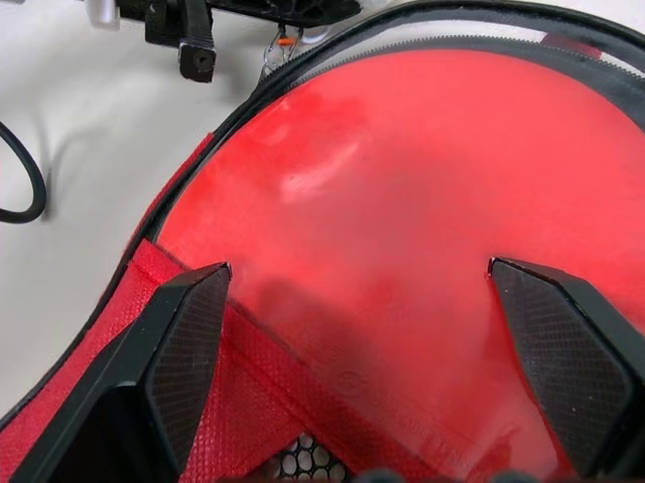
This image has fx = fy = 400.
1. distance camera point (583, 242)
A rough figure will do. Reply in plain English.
The camera sees point (583, 242) at a depth of 10cm.
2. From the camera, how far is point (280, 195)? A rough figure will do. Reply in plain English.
The distance from the camera to point (280, 195) comes out to 13cm.
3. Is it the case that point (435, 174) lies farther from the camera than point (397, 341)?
yes
